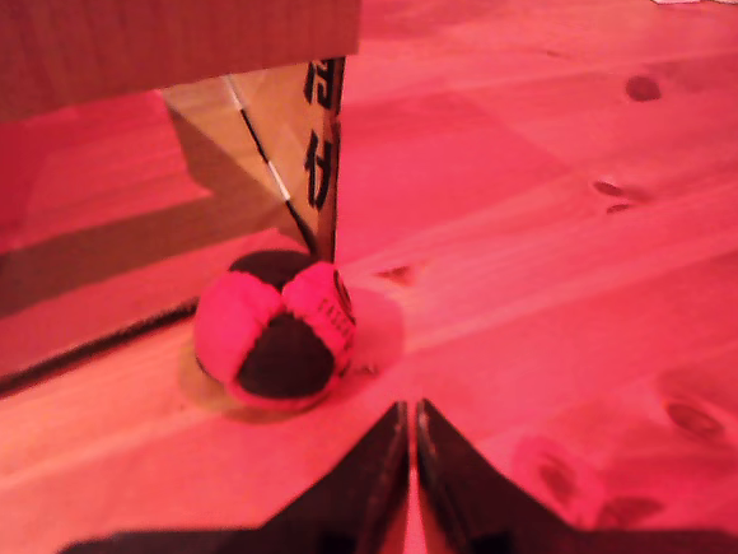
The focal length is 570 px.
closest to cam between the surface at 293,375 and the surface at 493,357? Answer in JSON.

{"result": "surface at 293,375"}

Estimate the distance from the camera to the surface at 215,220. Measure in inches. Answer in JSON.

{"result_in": 9.8}

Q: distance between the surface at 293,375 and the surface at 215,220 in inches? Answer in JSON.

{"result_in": 3.5}

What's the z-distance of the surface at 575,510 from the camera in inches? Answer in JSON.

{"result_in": 7.8}

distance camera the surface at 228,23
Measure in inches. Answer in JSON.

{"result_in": 6.4}

